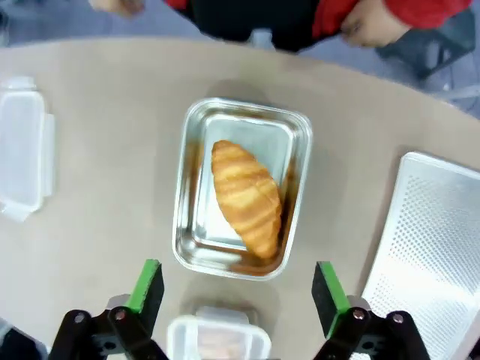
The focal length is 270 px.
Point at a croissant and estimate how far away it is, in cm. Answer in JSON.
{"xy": [245, 187], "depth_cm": 28.0}
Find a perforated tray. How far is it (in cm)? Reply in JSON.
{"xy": [425, 270], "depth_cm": 33.8}
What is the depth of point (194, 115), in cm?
26.0
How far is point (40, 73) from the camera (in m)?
0.299
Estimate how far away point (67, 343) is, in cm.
6.9
